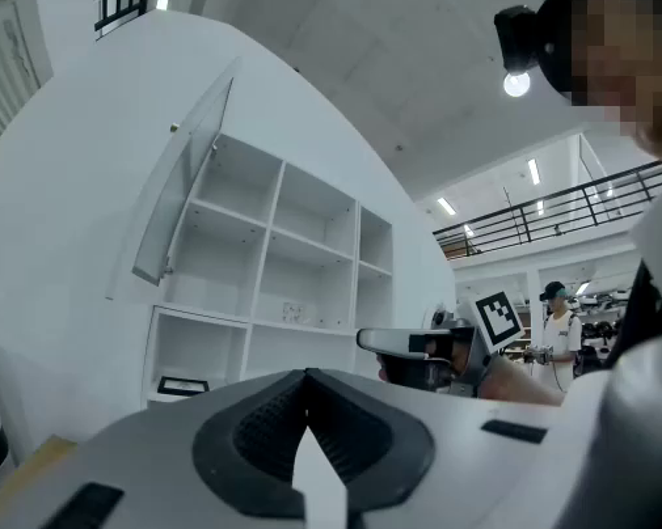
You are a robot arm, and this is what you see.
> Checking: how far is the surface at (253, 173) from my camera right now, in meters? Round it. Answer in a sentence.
The camera is separated from the surface at (253, 173) by 0.79 m.
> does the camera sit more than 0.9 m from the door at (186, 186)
nope
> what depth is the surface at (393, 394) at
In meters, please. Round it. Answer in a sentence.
The surface at (393, 394) has a depth from the camera of 0.08 m.
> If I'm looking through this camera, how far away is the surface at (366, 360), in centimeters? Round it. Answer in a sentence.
Looking through the camera, the surface at (366, 360) is about 109 cm away.
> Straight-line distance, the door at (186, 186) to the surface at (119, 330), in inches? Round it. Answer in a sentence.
As the crow flies, the door at (186, 186) to the surface at (119, 330) is 17 in.
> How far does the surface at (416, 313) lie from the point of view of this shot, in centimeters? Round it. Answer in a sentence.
From where the picture was taken, the surface at (416, 313) is about 156 cm away.
